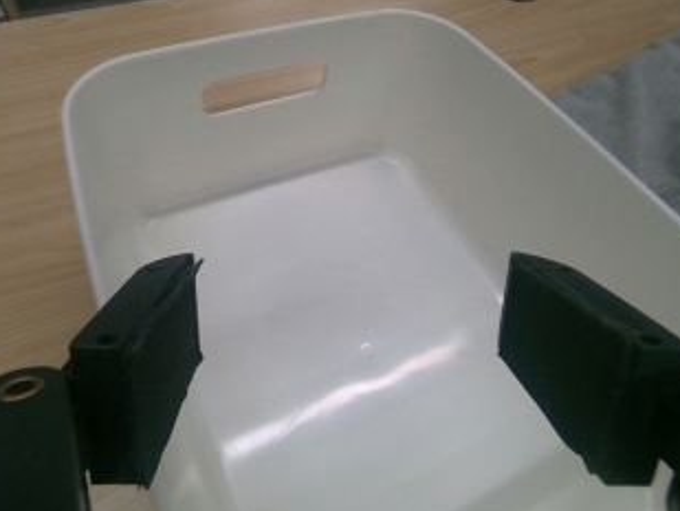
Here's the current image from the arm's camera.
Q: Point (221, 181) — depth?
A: about 27.9cm
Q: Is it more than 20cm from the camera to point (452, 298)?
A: yes
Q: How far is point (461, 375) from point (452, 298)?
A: about 4.5cm
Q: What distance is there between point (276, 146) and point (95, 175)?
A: about 11.4cm
